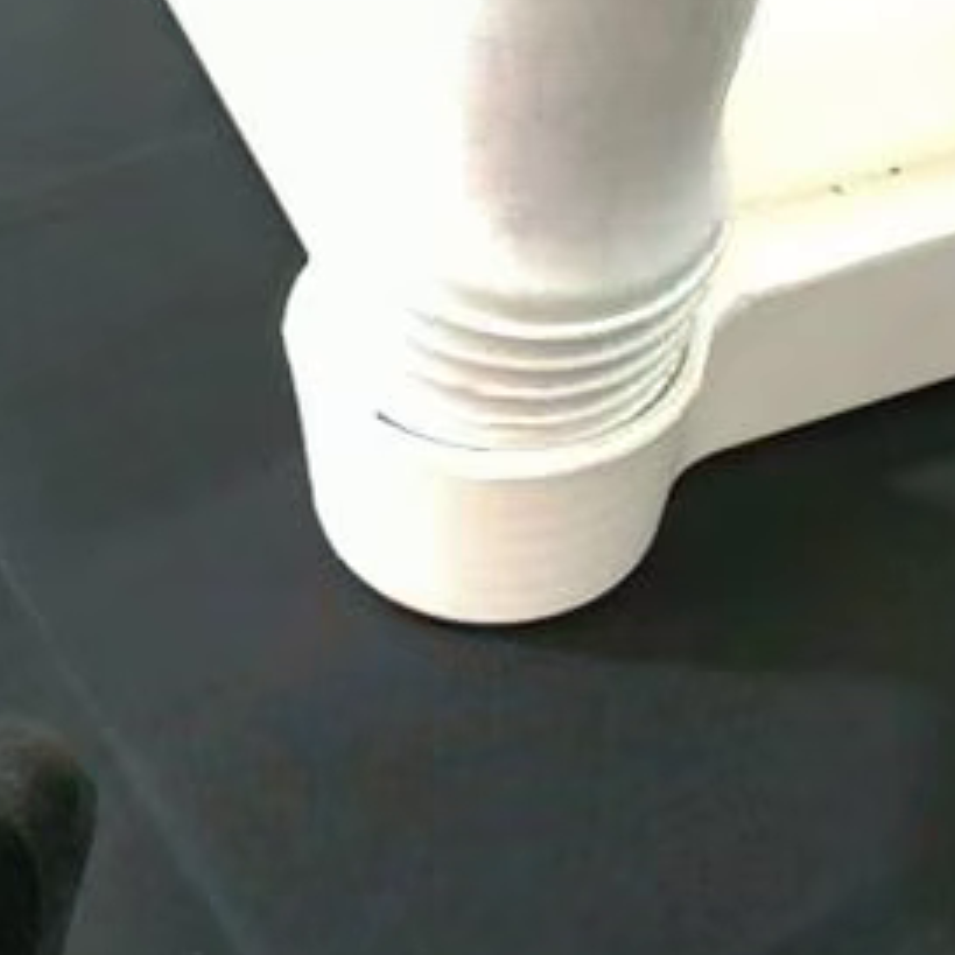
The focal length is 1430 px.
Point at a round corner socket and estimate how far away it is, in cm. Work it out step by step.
Pixel: (498, 536)
Edges: (306, 431), (664, 492)
Size in pixels = sqrt((664 - 306)^2 + (492 - 431)^2) = 363 px
Real size: about 4.7 cm
Depth = focal length * real size / size in pixels = 1430 * 4.7 / 363 = 18.5 cm
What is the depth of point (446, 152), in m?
0.139
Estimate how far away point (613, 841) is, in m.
0.190
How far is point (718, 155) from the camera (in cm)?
14.9
